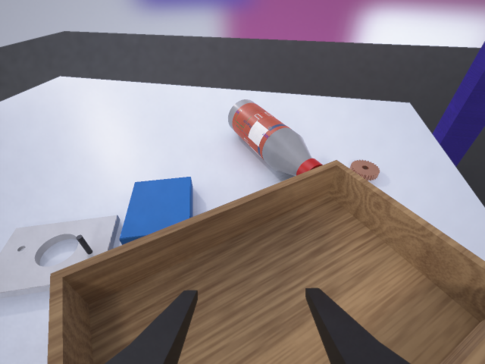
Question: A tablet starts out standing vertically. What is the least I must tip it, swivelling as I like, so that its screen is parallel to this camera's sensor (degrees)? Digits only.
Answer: 41

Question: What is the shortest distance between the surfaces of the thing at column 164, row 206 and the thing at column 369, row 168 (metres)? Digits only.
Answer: 0.20

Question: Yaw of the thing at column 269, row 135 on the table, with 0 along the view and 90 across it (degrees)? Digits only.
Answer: 28

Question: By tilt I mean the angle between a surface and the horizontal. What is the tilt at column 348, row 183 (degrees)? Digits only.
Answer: 90

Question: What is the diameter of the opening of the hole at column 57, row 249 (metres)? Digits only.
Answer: 0.03

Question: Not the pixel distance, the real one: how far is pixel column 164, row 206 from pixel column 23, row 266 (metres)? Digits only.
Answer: 0.12

